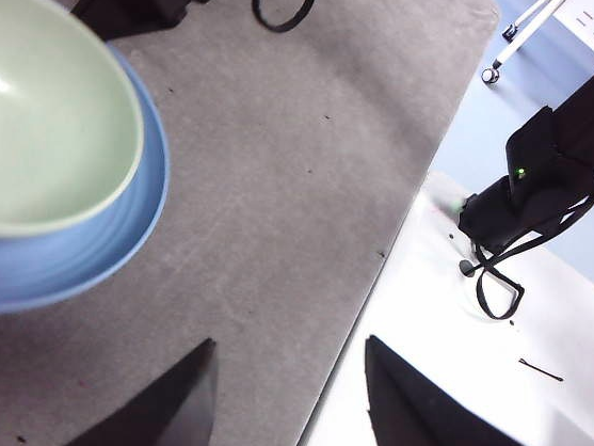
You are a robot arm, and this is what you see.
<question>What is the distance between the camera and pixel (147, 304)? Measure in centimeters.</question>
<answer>34.5</answer>
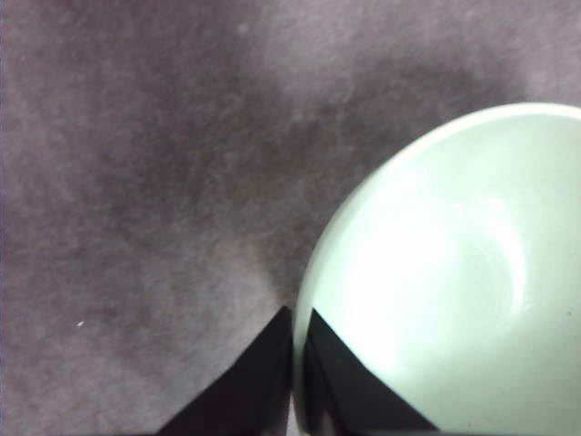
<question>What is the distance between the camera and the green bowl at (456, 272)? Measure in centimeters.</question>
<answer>15.6</answer>
